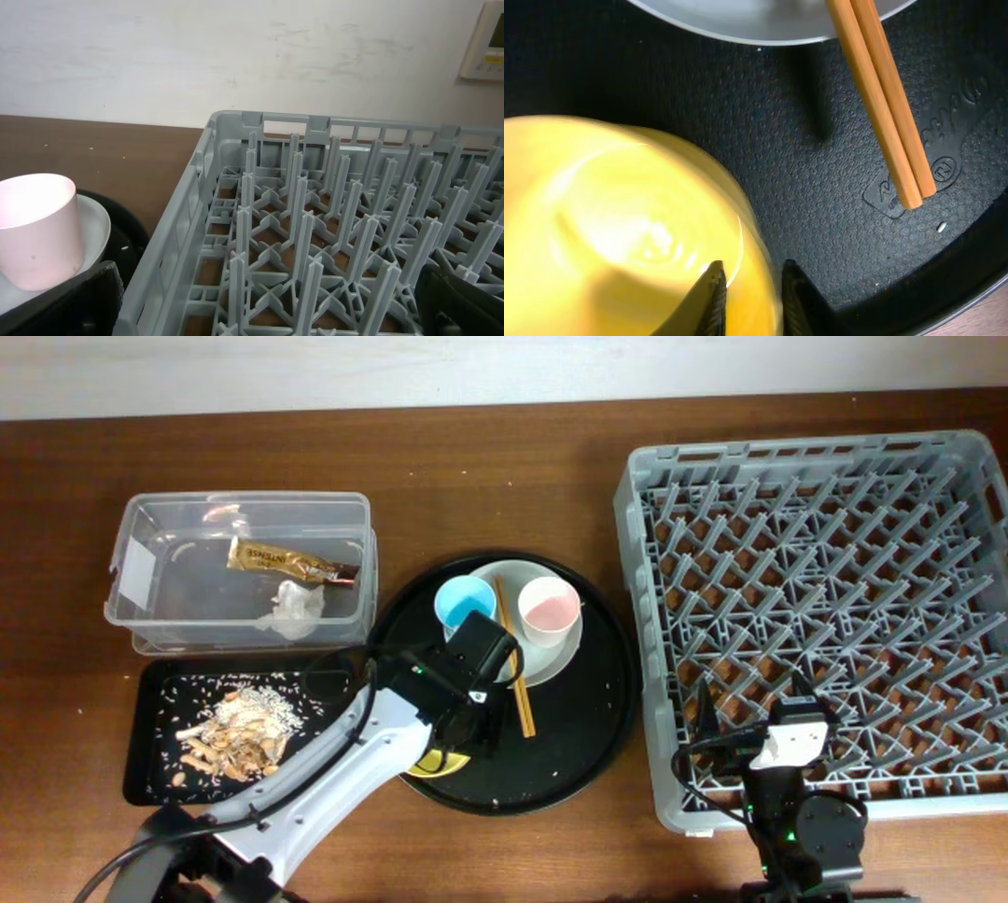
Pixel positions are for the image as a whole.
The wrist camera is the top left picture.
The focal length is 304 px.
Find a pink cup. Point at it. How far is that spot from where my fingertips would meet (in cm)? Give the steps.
Where the fingertips would meet: pixel (263, 278), depth ≈ 9.5 cm
Pink cup: pixel (30, 229), depth ≈ 23.3 cm
Ahead = object depth - fingertip depth = 23.3 - 9.5 = 13.8 cm
Right of the fingertips ≈ -18.2 cm
Down from the fingertips ≈ 1.4 cm
Straight-line distance = sqrt(ahead^2 + right^2 + down^2) = sqrt(13.8^2 + (-18.2)^2 + 1.4^2) = 22.9 cm
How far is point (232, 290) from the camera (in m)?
0.22
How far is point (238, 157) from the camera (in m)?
0.45
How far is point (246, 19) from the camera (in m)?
0.53
